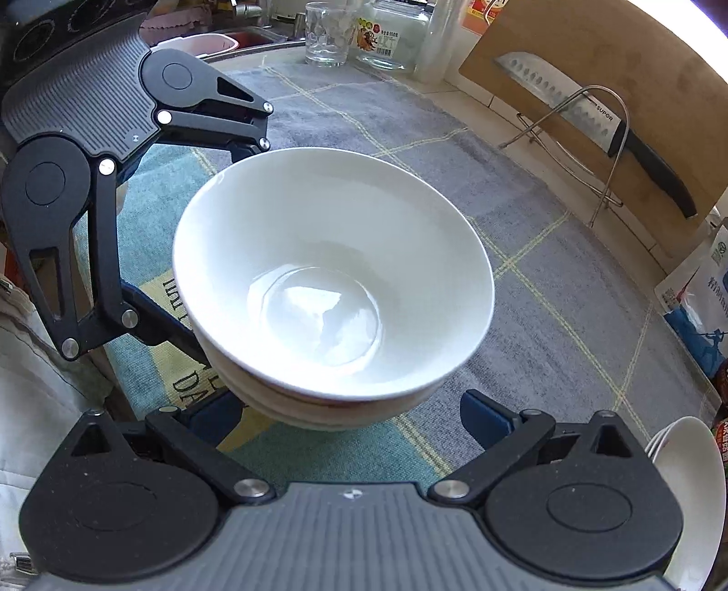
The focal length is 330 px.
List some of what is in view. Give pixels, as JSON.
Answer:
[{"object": "drinking glass", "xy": [327, 34]}]

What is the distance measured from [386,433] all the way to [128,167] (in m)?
0.177

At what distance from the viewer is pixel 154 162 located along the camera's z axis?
242 mm

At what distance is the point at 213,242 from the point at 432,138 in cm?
31.0

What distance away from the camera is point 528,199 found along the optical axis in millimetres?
309

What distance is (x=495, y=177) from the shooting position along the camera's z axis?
31.4cm

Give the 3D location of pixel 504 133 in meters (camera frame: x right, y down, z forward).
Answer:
(0.213, -0.246, 0.391)

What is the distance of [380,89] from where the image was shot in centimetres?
38.2

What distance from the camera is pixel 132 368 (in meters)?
0.160

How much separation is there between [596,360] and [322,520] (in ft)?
0.879

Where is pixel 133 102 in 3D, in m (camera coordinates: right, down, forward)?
(-0.090, -0.086, 0.098)

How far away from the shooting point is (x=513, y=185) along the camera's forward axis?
31.6 centimetres

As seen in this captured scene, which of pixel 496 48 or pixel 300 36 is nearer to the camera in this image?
pixel 496 48

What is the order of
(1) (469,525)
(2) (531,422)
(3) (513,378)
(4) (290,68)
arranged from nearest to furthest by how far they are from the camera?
(1) (469,525), (2) (531,422), (3) (513,378), (4) (290,68)

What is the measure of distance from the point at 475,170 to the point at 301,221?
0.263m

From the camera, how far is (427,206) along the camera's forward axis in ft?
0.399

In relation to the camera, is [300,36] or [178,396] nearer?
[178,396]

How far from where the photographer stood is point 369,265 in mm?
134
